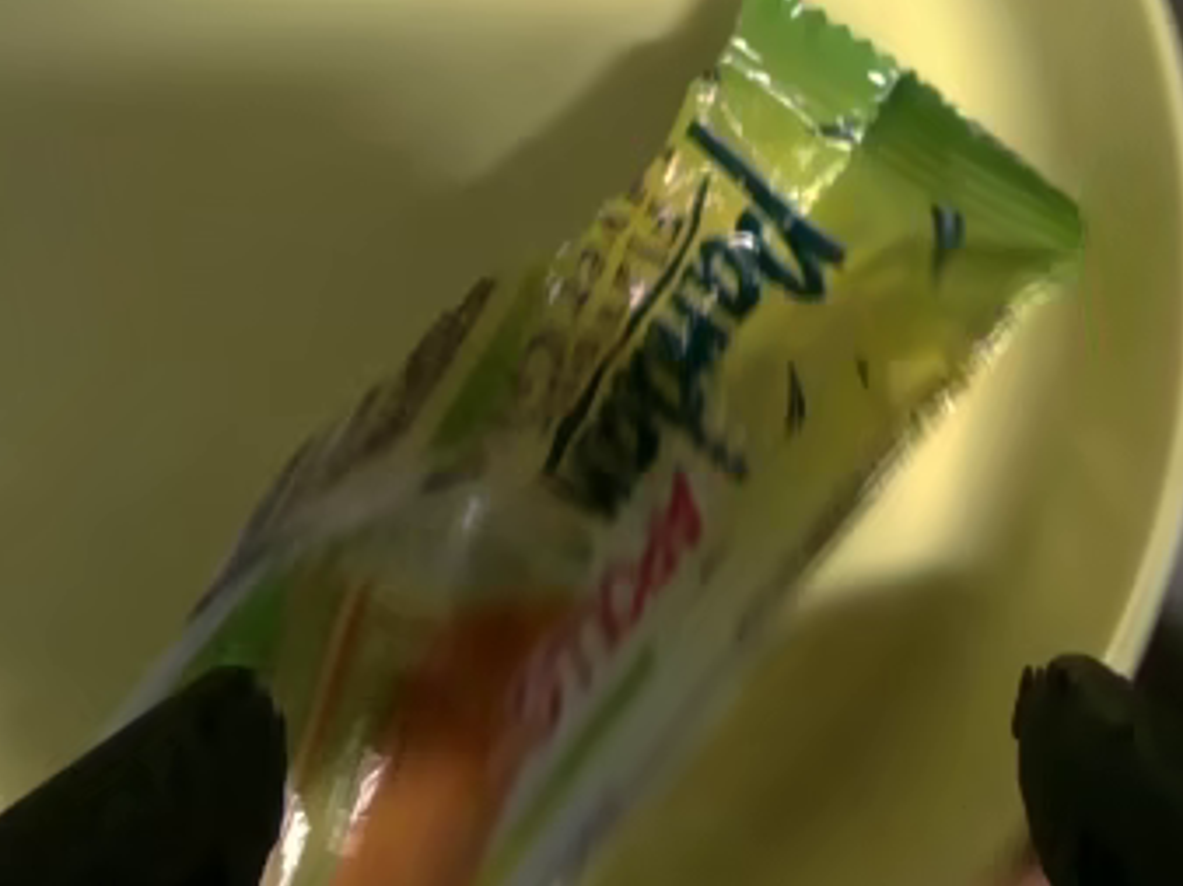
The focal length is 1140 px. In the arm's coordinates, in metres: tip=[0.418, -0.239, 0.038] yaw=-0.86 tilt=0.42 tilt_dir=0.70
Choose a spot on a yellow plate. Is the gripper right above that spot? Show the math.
Yellow plate: at (89, 15)
Spot straight below the gripper: (628, 630)
Error right in the picture ≈ -0.062 m
Error up in the picture ≈ 0.067 m
Picture right, in the arm's axes = (cos(yaw), sin(yaw)) = (cos(-0.86), sin(-0.86)) = (0.652, -0.758)
Picture up, in the arm's axes = (-sin(yaw), cos(yaw)) = (0.758, 0.652)
Move = error right * picture right + error up * picture up = -0.062 * (0.652, -0.758) + 0.067 * (0.758, 0.652) = (0.010, 0.091) m
Target = tip + move = (0.418, -0.239) + (0.010, 0.091) = (0.428, -0.148) m
Length of the move = sqrt(0.010^2 + 0.091^2) = 0.092 m
Lined up (within 0.02 m)? 0.092 >= 0.02, so no
